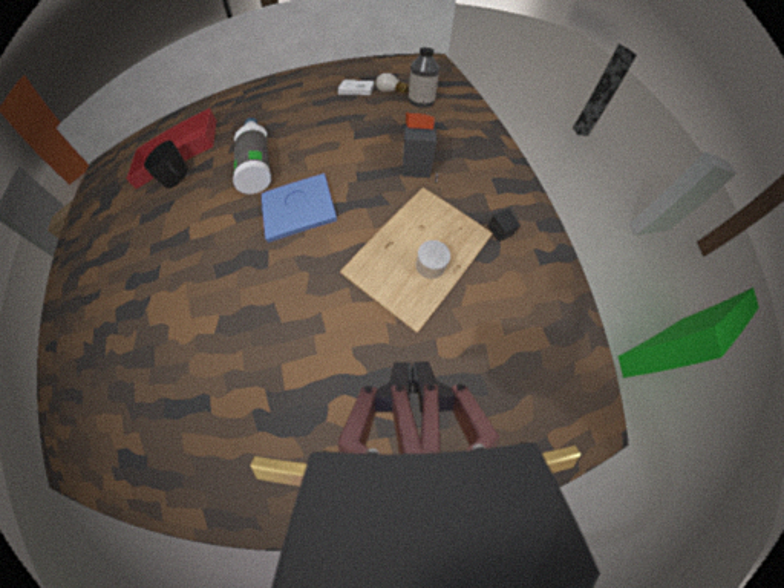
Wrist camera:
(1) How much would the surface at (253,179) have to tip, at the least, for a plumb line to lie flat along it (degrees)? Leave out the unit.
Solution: 0
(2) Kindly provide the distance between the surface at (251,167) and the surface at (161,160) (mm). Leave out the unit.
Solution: 325
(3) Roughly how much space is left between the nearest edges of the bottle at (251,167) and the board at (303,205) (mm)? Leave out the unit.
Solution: 18
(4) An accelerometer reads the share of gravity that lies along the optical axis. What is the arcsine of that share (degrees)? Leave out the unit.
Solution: 71
